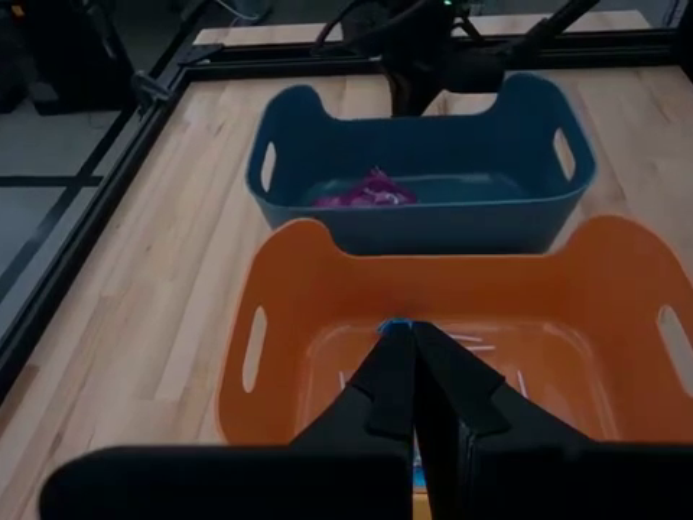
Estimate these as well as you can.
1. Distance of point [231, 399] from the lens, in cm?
Close to 27.6 cm.
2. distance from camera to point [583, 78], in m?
Depth: 0.640 m.
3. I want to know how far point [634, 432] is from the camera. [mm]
Somewhere near 314 mm.
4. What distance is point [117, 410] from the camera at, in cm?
Roughly 38.4 cm.
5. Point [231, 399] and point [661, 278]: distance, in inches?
Looks like 10.9 in.
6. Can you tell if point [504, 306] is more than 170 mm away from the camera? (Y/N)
Y
